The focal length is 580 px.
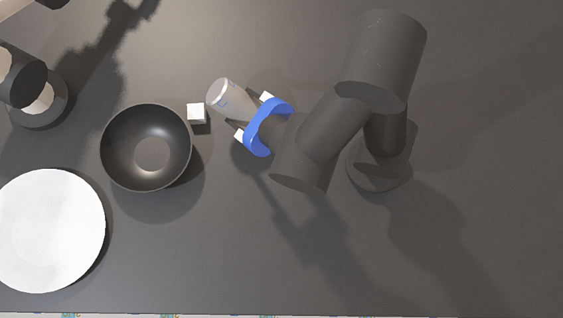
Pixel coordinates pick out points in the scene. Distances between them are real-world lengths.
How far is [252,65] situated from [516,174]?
628 millimetres

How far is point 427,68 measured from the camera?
1321 millimetres

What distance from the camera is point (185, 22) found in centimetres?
135.4

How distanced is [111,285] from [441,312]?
0.68 metres

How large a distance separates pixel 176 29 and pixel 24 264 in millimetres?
612

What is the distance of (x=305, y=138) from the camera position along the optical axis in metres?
0.88

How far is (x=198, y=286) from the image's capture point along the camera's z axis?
47.63 inches

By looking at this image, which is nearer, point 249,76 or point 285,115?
point 285,115

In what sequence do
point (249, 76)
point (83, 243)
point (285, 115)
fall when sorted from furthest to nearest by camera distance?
point (249, 76), point (83, 243), point (285, 115)

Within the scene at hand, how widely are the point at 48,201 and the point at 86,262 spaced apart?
0.16 m

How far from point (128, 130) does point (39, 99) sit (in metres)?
0.19

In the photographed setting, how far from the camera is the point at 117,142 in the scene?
126.1cm

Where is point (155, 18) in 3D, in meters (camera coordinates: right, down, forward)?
(-0.294, -0.327, 1.357)

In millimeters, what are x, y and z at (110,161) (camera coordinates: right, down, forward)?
(-363, 5, 1240)

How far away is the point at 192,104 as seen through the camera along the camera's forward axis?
4.157 ft

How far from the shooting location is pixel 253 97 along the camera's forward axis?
1.20 m

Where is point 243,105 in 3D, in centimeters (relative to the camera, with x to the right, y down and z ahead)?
(-7.6, -10.7, 116.7)

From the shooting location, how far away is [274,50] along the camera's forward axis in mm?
1335

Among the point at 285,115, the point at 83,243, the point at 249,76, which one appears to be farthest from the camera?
the point at 249,76

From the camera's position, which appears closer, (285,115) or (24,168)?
(285,115)

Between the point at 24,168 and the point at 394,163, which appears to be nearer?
the point at 394,163

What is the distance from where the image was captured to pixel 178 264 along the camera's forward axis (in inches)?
48.07

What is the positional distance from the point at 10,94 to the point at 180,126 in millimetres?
336
